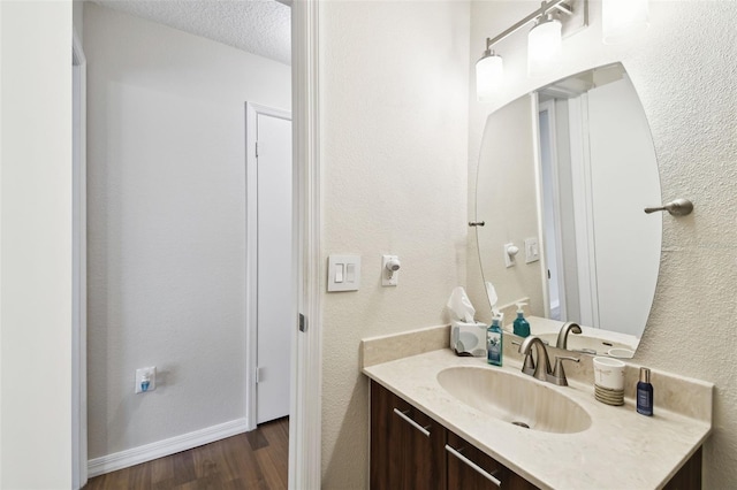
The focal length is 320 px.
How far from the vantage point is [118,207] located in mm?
1693

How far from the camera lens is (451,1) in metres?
1.36

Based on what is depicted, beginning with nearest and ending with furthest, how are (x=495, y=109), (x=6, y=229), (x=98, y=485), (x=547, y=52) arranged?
(x=6, y=229), (x=547, y=52), (x=495, y=109), (x=98, y=485)

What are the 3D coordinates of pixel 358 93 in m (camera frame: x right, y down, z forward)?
(-0.03, -0.53, 1.12)

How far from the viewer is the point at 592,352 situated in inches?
38.9

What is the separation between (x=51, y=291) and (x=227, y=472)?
1.80 meters

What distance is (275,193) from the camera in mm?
2150

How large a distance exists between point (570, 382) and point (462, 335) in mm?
362

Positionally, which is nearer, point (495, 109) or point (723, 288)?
point (723, 288)

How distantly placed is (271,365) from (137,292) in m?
0.90

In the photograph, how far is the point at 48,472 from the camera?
0.34 metres

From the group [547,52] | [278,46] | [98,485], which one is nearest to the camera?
[547,52]

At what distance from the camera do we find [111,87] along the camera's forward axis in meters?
1.67

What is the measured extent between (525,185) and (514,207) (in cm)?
9

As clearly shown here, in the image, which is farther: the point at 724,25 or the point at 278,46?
the point at 278,46

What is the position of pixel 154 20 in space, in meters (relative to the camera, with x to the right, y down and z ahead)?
(-1.19, -1.25, 1.78)

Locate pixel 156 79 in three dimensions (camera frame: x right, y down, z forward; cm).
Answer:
(-119, -93, 180)

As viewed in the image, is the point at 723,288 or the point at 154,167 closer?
the point at 723,288

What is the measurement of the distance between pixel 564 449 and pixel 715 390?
429 millimetres

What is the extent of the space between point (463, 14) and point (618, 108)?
835 millimetres

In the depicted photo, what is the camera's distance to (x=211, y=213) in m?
1.94

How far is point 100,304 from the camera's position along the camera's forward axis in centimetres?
165

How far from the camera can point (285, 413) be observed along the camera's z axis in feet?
7.16
